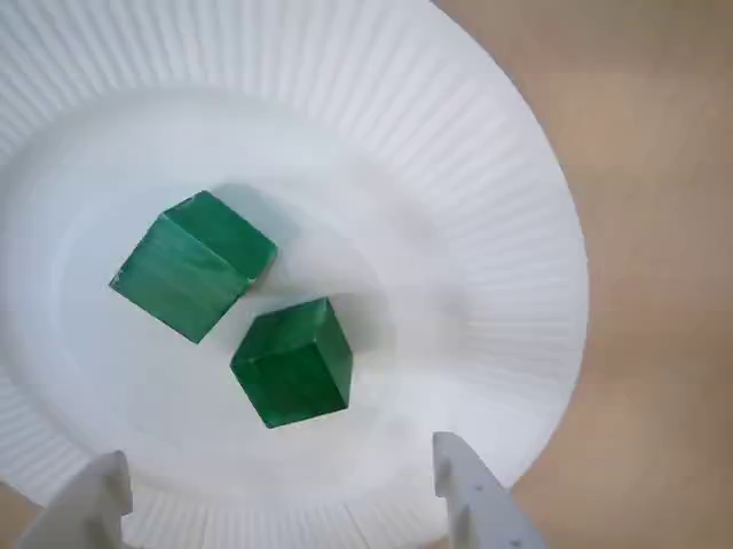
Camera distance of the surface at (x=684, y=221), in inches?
About 5.1 inches from the camera.
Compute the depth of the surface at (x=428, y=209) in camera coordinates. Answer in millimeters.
Roughly 125 millimeters.
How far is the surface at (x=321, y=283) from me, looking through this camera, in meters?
Approximately 0.136 meters.
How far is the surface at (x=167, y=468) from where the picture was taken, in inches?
Maybe 6.6 inches.
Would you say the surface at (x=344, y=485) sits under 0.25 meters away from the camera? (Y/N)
Y
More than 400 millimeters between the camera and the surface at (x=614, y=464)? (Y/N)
N
